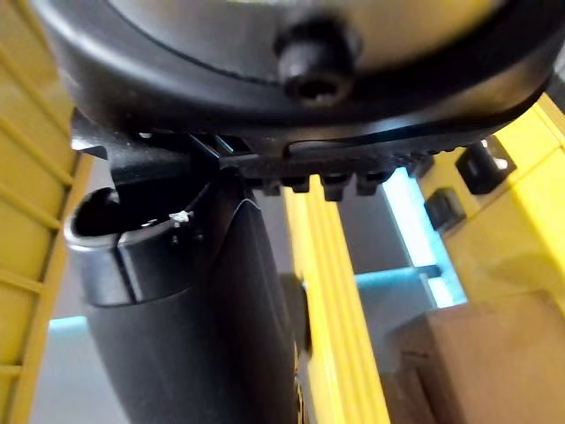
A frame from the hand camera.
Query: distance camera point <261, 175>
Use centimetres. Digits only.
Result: 7.8
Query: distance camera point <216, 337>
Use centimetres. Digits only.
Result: 6.6
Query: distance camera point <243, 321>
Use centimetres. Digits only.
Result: 7.1
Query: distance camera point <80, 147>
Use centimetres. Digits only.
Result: 7.0
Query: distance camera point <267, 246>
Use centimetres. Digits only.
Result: 8.9
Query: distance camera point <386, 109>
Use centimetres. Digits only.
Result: 5.3
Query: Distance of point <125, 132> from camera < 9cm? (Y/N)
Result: Y
